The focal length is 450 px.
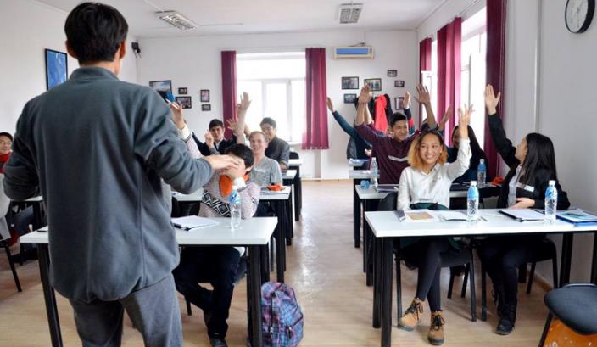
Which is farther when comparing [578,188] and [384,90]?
[384,90]

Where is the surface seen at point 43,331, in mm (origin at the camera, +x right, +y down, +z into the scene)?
(-1615, 1000, 2820)

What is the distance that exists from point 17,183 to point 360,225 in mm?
3594

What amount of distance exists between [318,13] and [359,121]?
390cm

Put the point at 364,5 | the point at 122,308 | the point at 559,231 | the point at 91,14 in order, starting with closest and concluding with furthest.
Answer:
the point at 91,14 < the point at 122,308 < the point at 559,231 < the point at 364,5

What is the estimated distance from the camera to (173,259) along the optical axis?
1.33 metres

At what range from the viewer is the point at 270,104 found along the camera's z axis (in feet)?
30.8

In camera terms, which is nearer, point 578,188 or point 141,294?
point 141,294

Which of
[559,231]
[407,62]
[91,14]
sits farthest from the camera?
[407,62]

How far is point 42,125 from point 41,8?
612 centimetres

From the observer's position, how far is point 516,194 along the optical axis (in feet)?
10.1

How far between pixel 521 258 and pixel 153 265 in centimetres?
230

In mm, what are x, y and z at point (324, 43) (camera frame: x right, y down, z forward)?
(513, -2571, 8832)

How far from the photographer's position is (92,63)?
3.97ft

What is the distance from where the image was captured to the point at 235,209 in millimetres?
2504

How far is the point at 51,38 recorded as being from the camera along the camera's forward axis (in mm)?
6369

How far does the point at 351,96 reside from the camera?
8.96m

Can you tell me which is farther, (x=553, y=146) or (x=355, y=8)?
(x=355, y=8)

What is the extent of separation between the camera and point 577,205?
3.02 meters

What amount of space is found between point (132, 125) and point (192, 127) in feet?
27.3

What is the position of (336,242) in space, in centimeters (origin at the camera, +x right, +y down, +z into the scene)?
(40, 73, 472)

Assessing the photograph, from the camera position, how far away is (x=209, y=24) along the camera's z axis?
7823mm

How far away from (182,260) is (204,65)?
23.1 ft
